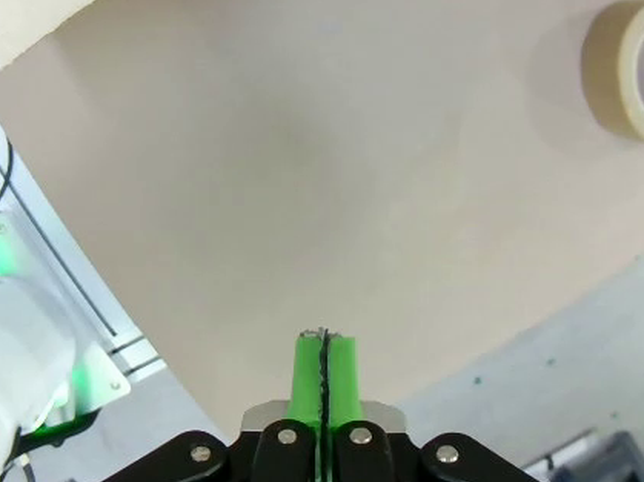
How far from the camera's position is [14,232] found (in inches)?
20.06

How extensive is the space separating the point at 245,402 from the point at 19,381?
205 mm

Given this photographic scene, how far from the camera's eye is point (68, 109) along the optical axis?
347 millimetres

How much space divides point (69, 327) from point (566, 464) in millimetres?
1644

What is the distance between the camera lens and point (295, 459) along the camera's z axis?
98mm

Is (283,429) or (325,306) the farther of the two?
(325,306)

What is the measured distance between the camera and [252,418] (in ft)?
0.38

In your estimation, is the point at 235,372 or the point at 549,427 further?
the point at 549,427

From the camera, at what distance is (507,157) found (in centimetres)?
39.7

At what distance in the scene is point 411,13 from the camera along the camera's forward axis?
0.35 metres

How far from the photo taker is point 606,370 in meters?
1.51

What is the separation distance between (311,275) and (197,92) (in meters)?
0.15

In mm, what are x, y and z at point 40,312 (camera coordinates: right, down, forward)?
(-279, 74, 506)

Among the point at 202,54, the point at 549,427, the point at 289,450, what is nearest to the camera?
the point at 289,450

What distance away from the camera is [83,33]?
331 mm

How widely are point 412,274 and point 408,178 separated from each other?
7.4 cm

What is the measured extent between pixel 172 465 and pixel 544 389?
5.248ft

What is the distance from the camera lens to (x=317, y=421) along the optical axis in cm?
11.3

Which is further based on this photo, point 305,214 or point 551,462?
point 551,462

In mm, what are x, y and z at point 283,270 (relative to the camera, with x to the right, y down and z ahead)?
(-28, 22, 404)

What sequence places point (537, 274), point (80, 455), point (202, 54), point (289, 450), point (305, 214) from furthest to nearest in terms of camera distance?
point (80, 455)
point (537, 274)
point (305, 214)
point (202, 54)
point (289, 450)

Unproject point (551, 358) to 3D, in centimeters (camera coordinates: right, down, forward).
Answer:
(64.5, 33.3, 146.1)

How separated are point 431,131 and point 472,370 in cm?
118.6
